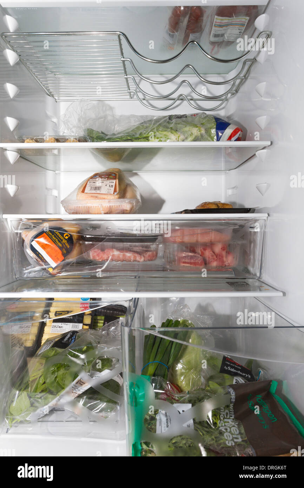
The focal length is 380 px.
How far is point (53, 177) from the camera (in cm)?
83.5
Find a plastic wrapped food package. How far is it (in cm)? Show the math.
Pixel: (142, 127)
Edges: (63, 125), (242, 132)
Apparent span = sqrt((242 - 63)**2 + (132 - 125)**2) = 179 px
Physical span ~ 32.6 cm
Distance = focal length * physical span / apparent span = 380 * 32.6 / 179 = 69.2 cm
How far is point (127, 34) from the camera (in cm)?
70.9
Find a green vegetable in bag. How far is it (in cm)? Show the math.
Pixel: (187, 365)
Edges: (181, 391), (196, 331)
Apparent span = sqrt((196 - 181)**2 + (391 - 331)**2) = 62 px
Physical span ~ 10.1 cm
Distance = focal length * physical span / apparent span = 380 * 10.1 / 62 = 61.9 cm
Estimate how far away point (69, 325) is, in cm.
72.6
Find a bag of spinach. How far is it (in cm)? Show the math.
Pixel: (71, 376)
Edges: (5, 415), (120, 350)
Apparent span = sqrt((120 - 5)**2 + (415 - 350)**2) = 132 px
Physical span ~ 22.6 cm
Distance = focal length * physical span / apparent span = 380 * 22.6 / 132 = 65.1 cm
